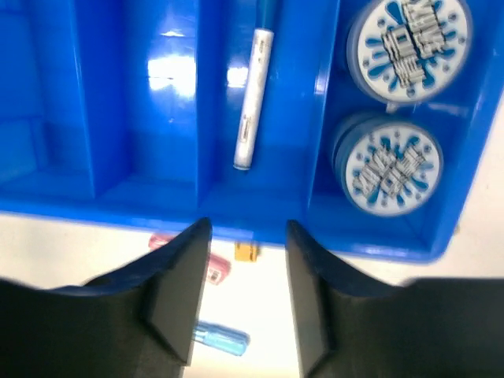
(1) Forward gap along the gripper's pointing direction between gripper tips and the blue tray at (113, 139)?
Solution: Along the tool axis, the blue tray at (113, 139) sits beyond the tool tip by 10.9 cm.
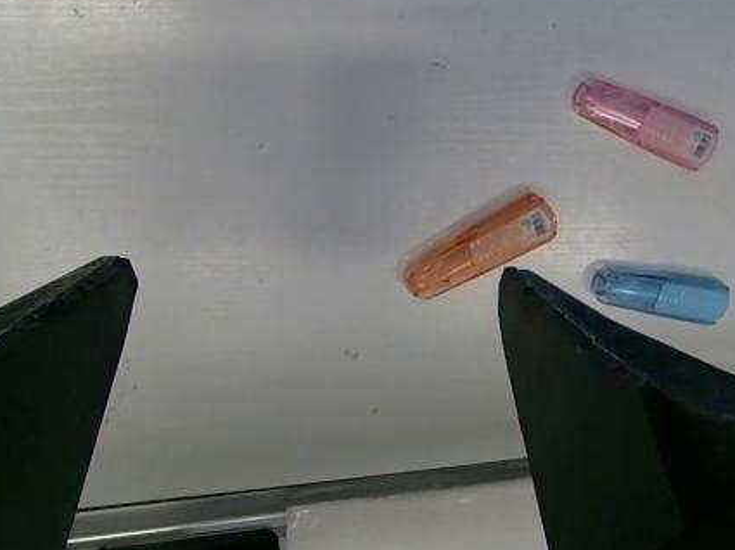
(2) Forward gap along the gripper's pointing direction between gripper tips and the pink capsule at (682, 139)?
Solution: Along the tool axis, the pink capsule at (682, 139) sits beyond the tool tip by 17.0 cm.
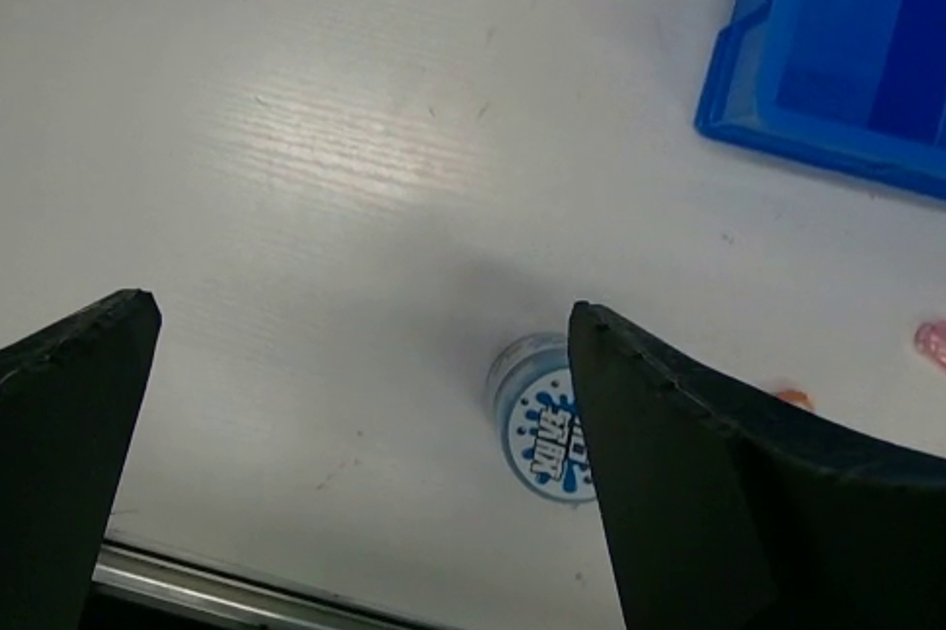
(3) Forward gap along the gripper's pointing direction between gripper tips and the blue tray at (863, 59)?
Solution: Along the tool axis, the blue tray at (863, 59) sits beyond the tool tip by 23.4 cm.
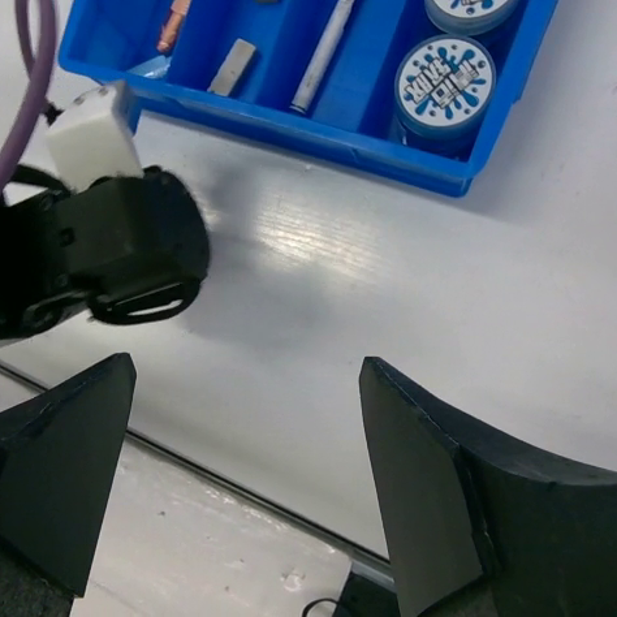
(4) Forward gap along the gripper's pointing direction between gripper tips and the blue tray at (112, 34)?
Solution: Along the tool axis, the blue tray at (112, 34) sits beyond the tool tip by 38.6 cm.
